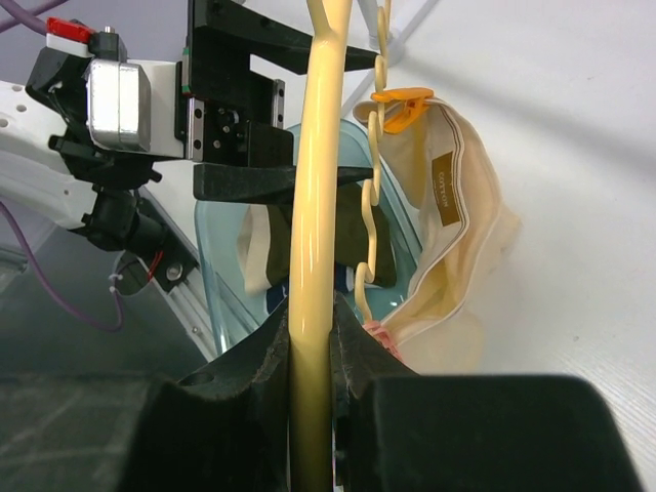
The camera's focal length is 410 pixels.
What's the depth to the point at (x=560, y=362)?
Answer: It's about 403 millimetres away.
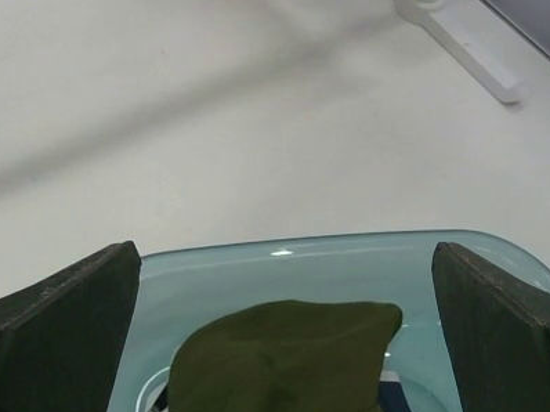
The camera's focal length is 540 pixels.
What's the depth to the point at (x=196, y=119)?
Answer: It's about 510 millimetres away.
